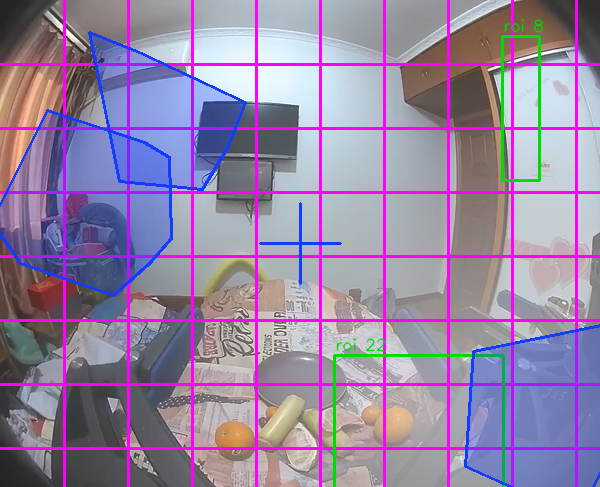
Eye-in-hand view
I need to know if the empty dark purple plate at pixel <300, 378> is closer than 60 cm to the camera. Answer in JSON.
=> {"result": true}
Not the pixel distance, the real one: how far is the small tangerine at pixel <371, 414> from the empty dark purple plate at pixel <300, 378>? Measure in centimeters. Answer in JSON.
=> {"result_cm": 18.5}
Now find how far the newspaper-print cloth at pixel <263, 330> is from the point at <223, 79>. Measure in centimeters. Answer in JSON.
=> {"result_cm": 180.9}
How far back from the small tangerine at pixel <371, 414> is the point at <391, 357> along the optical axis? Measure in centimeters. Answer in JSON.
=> {"result_cm": 22.1}
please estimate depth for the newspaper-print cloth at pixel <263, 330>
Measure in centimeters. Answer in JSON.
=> {"result_cm": 69.1}
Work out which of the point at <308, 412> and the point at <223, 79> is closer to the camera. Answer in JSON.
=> {"result": "point at <308, 412>"}
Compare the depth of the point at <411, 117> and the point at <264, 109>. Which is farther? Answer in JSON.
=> {"result": "point at <411, 117>"}
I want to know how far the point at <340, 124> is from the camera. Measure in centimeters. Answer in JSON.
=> {"result_cm": 171.0}
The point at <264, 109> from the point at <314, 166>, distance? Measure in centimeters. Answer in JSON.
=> {"result_cm": 59.2}
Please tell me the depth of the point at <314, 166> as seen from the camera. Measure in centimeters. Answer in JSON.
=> {"result_cm": 172.4}
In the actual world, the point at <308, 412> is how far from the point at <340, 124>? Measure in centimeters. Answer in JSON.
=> {"result_cm": 190.8}
